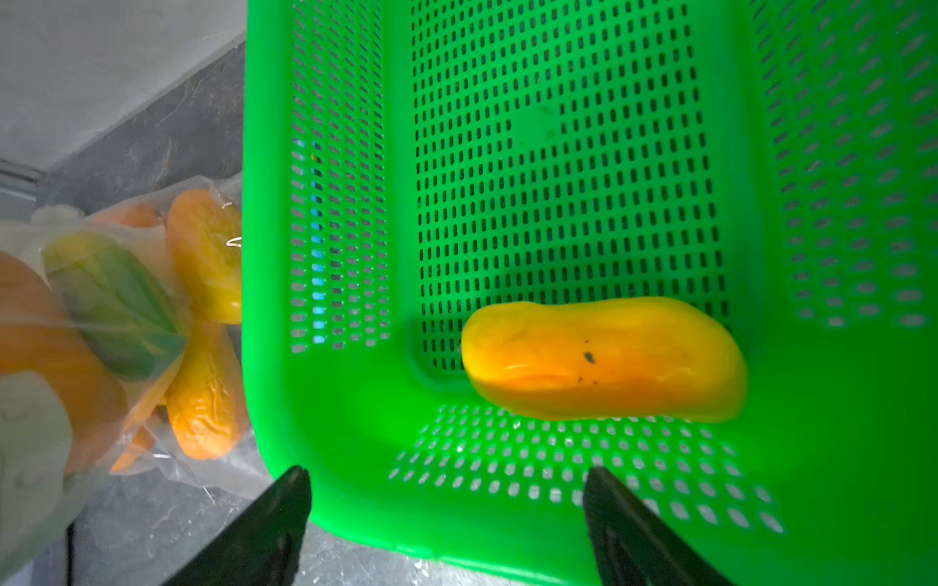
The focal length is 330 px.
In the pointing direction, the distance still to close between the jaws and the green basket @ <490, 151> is 165mm.
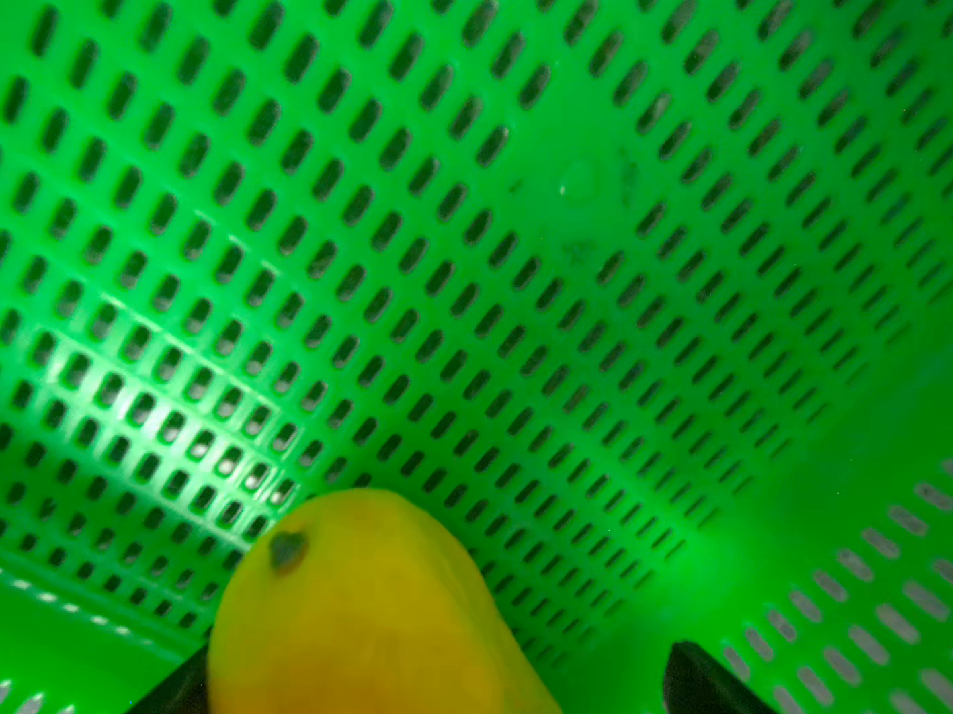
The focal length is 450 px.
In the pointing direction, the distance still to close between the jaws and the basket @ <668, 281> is 36mm.
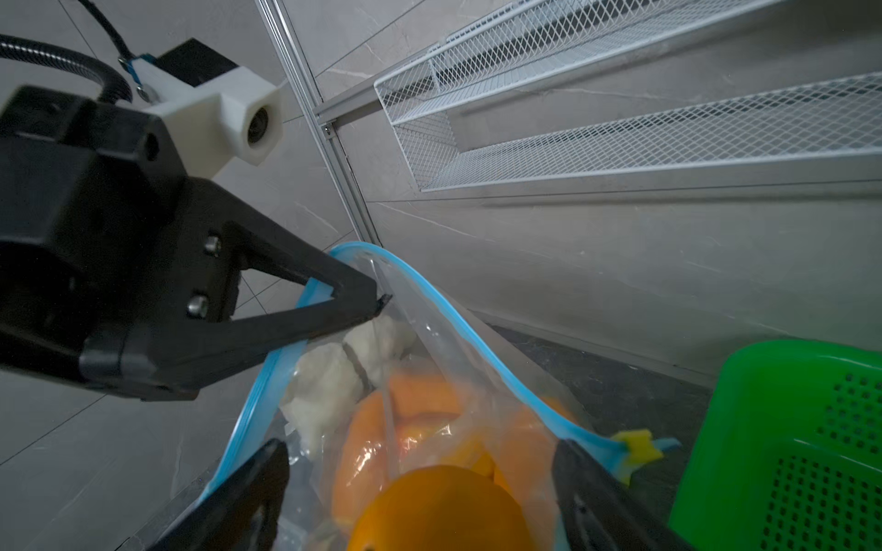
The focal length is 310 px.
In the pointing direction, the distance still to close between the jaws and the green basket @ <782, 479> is 113mm.
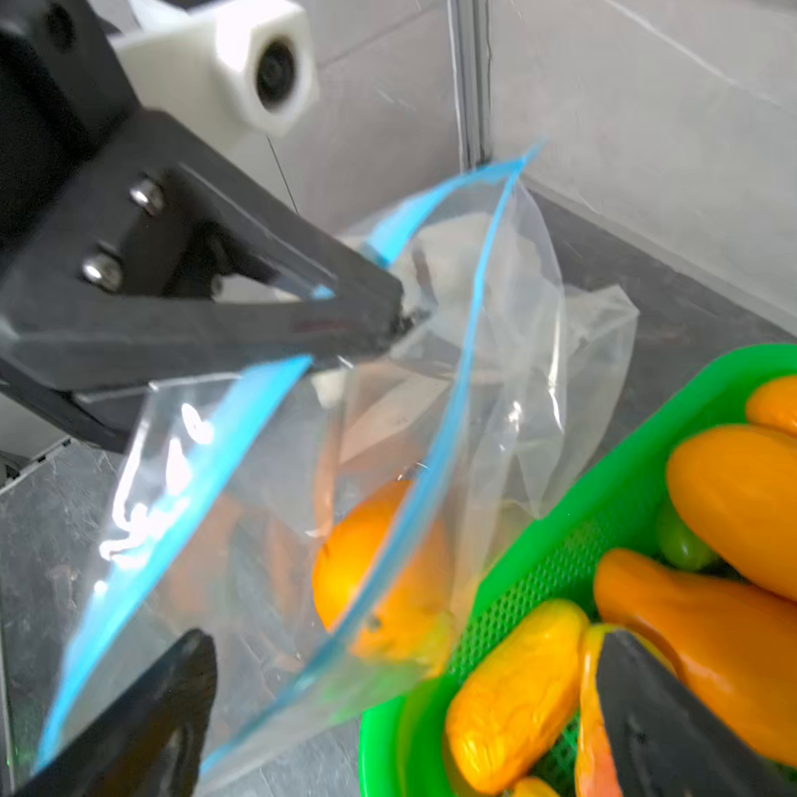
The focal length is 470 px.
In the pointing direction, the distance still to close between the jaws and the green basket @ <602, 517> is 165mm.
